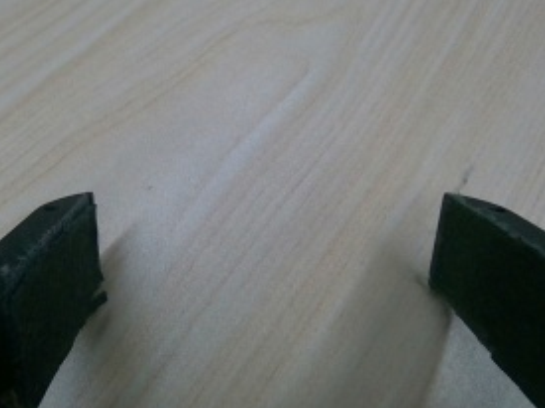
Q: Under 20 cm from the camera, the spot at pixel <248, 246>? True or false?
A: true
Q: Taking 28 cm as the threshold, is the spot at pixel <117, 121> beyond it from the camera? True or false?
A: false
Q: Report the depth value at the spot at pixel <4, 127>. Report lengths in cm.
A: 11.4
